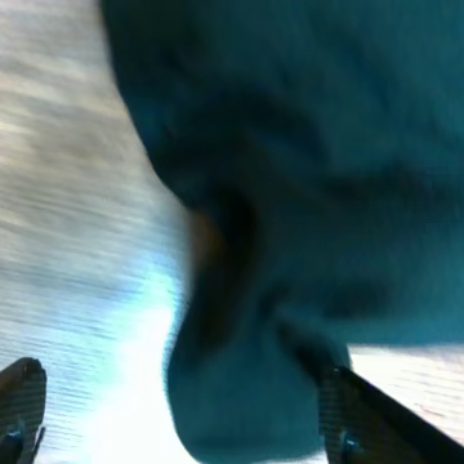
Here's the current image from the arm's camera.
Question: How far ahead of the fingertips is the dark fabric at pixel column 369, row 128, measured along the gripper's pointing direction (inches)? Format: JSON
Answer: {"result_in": 2.8}

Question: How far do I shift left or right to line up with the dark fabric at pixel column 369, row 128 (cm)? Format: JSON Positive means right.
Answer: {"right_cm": 6.3}

